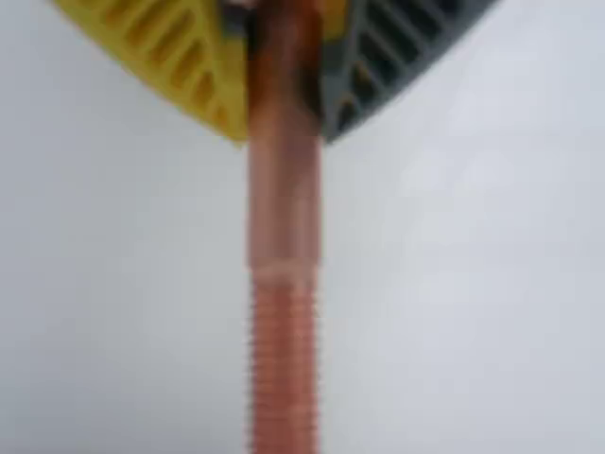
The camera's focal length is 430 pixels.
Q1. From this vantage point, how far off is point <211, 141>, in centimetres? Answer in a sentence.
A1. That's 18.9 centimetres.

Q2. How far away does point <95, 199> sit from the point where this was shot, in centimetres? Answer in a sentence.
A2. That's 20.0 centimetres.

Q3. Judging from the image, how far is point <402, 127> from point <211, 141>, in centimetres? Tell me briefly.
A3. Approximately 8.3 centimetres.

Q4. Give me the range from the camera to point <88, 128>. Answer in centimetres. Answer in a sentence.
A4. Its depth is about 19.0 centimetres.

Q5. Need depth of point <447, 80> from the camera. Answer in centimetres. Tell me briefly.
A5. Roughly 17.5 centimetres from the viewpoint.

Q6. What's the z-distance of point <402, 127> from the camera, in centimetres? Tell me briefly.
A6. Depth: 18.1 centimetres.

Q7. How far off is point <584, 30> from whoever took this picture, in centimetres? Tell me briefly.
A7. 16.7 centimetres or so.

